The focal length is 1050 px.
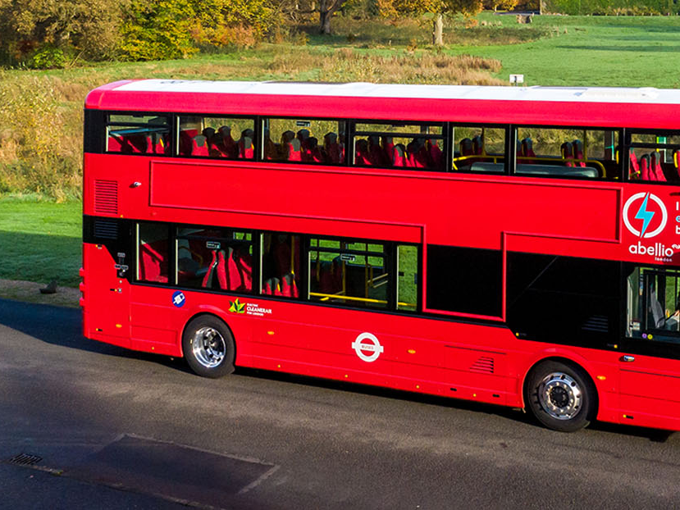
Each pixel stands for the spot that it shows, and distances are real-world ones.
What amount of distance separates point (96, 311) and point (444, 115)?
6.11 meters

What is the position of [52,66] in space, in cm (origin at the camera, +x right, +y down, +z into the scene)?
(-1850, -1223, 6970)

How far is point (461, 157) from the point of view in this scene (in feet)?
41.5

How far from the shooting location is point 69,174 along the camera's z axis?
117 feet

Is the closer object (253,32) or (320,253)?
(320,253)

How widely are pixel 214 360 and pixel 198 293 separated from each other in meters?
0.95

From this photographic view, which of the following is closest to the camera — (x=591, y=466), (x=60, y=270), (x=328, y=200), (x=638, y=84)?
(x=591, y=466)

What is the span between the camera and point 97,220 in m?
15.1

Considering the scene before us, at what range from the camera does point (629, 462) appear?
433 inches

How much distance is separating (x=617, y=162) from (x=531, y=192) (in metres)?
1.04

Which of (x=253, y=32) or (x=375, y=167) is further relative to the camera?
(x=253, y=32)

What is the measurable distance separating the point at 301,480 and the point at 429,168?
407 cm

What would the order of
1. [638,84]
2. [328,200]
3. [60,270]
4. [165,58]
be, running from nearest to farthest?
[328,200] < [60,270] < [638,84] < [165,58]

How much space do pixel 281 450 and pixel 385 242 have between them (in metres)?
2.87

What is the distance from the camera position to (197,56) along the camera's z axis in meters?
74.5

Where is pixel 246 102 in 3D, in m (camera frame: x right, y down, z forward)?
(-1.21, -1.99, 13.79)

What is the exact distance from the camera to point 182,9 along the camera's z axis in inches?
2920

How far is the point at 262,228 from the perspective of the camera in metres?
13.8

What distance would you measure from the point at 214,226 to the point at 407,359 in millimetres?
3244

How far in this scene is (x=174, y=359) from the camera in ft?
52.0

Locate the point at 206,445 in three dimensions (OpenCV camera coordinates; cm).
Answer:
(-148, 212, 1182)

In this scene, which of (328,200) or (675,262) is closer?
(675,262)

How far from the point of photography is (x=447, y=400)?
13.5m
